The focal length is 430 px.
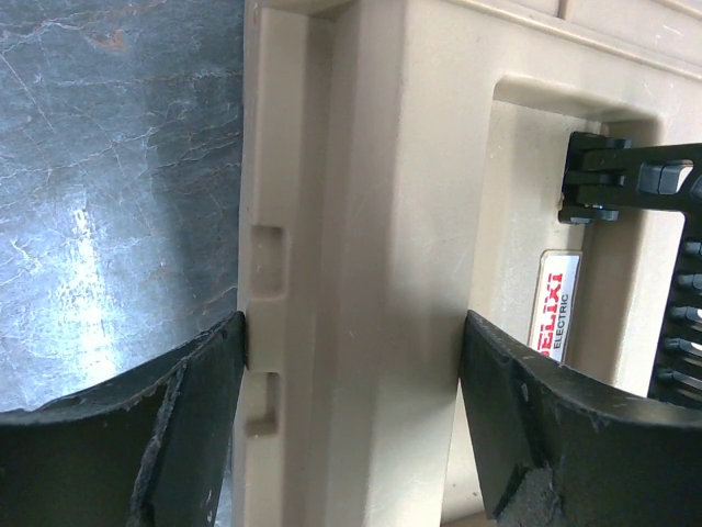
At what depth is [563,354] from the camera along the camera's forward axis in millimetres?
205

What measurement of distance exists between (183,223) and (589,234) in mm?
249

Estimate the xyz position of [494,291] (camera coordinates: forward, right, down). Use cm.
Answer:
(18.1, 5.7, 1.1)

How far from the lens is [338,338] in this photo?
5.31 inches

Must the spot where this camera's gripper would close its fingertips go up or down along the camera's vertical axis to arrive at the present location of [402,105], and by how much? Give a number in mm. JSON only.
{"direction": "up", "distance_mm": 64}

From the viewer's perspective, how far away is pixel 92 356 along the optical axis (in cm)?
28.7

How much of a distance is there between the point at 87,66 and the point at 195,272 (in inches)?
5.64

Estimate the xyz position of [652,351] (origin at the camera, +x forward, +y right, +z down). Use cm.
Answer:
(20.0, 13.9, 4.1)

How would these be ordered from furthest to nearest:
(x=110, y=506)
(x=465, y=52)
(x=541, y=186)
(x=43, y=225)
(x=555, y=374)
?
1. (x=43, y=225)
2. (x=541, y=186)
3. (x=465, y=52)
4. (x=555, y=374)
5. (x=110, y=506)

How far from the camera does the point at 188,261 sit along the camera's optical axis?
0.303 m

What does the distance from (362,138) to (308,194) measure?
3.0 cm

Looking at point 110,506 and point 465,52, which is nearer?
point 110,506

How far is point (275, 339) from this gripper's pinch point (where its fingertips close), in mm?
28

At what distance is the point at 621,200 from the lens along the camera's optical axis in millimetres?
172

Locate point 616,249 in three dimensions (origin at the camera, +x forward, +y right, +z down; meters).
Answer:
(0.194, 0.118, -0.007)

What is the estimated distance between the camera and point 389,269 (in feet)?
0.410

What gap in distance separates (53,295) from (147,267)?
0.189 ft

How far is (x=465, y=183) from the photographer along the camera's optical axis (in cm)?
13.3

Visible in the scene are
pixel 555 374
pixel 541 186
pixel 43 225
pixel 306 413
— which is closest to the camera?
pixel 555 374

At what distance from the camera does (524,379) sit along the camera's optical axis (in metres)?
0.088

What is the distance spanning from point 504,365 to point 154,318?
0.268 metres

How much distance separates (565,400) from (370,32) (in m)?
0.108

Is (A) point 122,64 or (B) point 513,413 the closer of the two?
(B) point 513,413

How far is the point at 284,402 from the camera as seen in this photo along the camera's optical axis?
156mm

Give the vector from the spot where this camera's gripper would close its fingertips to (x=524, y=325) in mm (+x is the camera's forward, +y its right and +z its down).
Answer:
(43, 77, 8)

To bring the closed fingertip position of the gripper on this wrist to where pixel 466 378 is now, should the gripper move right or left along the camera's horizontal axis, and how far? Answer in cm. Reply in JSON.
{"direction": "right", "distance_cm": 3.5}

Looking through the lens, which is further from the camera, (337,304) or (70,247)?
(70,247)
